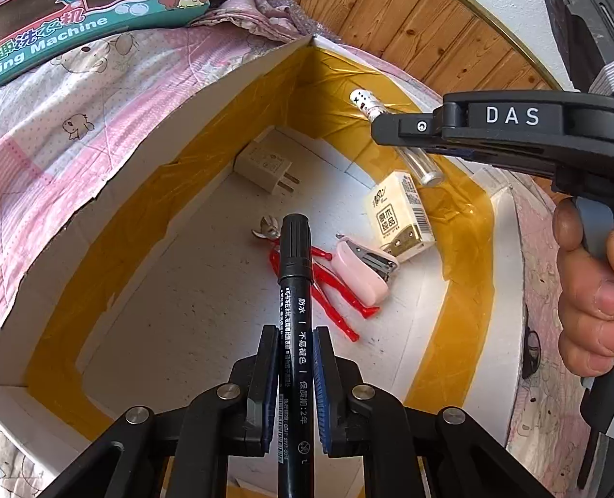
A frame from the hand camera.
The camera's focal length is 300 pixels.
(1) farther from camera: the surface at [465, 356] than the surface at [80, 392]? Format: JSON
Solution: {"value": true}
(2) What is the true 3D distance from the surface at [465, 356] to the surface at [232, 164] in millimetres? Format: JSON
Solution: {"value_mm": 241}
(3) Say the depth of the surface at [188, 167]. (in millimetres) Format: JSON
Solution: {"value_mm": 170}
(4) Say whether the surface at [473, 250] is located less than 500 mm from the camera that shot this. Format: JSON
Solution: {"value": true}
